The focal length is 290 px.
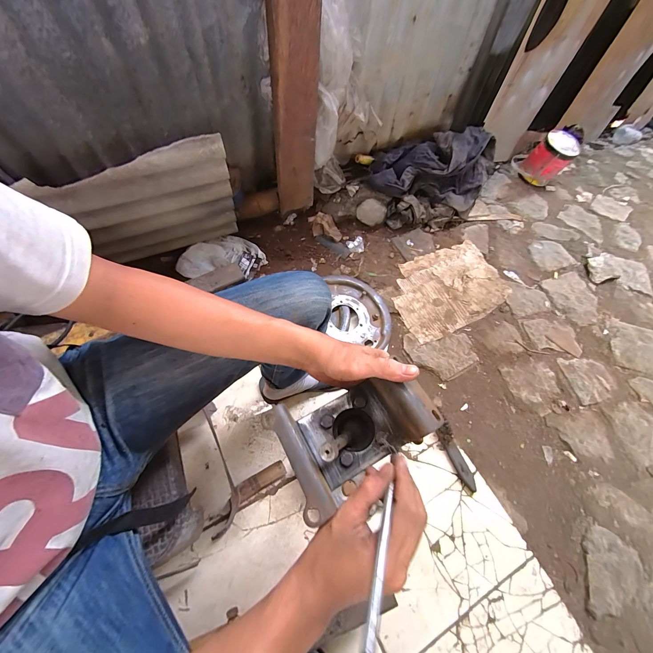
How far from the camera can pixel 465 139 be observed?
3.390ft

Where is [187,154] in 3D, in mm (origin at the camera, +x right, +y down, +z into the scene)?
(-290, -357, 602)

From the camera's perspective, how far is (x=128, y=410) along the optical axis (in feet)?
1.217

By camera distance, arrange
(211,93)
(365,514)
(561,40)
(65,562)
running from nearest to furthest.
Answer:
(365,514) → (65,562) → (211,93) → (561,40)

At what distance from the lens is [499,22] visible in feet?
3.030

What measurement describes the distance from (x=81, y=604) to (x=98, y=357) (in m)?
0.253

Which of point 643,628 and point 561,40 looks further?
point 561,40

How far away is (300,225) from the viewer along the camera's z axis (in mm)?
1075

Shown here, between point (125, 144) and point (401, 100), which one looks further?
point (401, 100)

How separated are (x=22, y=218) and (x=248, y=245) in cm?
81.8

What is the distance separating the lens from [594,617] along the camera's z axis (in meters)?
0.612

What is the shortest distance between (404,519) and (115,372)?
1.165ft

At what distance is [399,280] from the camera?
1015mm

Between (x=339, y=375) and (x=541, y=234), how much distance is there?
4.278 feet

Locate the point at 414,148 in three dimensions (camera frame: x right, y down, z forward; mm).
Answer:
(307, -622, 1011)

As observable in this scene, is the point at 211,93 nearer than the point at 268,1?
No

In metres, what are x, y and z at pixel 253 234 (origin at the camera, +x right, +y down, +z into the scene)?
(-0.266, -0.337, 1.059)

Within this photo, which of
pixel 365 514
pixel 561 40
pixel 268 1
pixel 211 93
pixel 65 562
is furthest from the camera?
pixel 561 40

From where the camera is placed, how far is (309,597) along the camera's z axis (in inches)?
9.10

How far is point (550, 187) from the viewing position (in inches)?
52.73

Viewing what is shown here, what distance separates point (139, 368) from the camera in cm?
36.0

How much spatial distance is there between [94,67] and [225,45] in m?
0.281

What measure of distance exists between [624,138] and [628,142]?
3.1 cm
